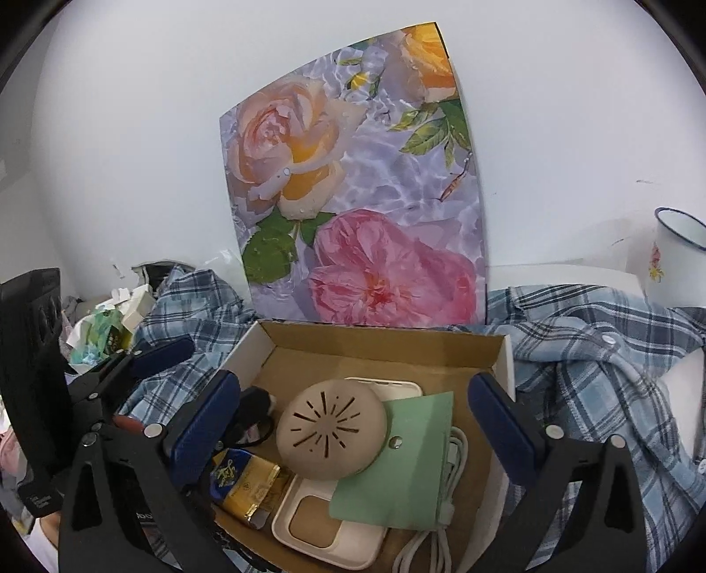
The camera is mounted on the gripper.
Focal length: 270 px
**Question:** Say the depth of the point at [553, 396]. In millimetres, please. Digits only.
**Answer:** 141

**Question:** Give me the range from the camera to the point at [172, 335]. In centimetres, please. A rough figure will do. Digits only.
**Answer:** 34

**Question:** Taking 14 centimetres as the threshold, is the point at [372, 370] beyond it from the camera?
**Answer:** Yes

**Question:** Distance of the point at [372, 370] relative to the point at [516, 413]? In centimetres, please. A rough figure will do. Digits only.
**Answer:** 16

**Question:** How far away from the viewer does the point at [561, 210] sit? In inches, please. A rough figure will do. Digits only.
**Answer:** 10

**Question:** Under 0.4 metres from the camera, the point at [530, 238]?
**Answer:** Yes

